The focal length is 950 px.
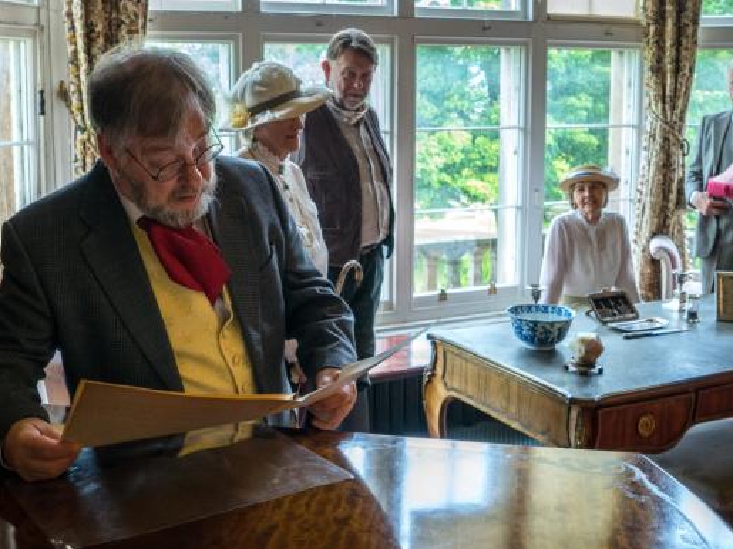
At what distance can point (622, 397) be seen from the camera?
8.33ft

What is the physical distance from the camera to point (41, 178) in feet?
10.9

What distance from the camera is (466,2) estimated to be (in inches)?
171

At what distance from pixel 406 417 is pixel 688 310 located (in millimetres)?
1201

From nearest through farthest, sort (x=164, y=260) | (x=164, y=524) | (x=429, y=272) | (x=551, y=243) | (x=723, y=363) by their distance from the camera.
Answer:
(x=164, y=524) < (x=164, y=260) < (x=723, y=363) < (x=551, y=243) < (x=429, y=272)

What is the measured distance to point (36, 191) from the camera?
3339 mm

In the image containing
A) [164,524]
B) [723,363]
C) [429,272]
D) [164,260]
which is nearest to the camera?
[164,524]

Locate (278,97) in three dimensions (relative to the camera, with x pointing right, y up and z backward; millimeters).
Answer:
(-263, 529, -2822)

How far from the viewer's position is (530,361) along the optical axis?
2805 mm

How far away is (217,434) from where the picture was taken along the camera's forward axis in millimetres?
1284

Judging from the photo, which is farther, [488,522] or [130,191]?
[130,191]

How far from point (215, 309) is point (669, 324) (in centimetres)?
214

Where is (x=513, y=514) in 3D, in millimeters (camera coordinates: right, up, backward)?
(157, -257, -1030)

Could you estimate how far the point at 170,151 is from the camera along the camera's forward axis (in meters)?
1.43

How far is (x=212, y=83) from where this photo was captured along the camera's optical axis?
1.50 m

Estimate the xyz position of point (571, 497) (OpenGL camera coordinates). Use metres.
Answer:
(0.23, -0.25, -1.08)

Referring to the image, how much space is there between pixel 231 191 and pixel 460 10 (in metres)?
2.94

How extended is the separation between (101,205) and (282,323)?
364mm

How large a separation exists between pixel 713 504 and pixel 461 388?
31.1 inches

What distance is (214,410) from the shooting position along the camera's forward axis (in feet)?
3.48

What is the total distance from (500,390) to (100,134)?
1.66m

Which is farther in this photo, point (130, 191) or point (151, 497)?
point (130, 191)

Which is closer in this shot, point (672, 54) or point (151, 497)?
point (151, 497)
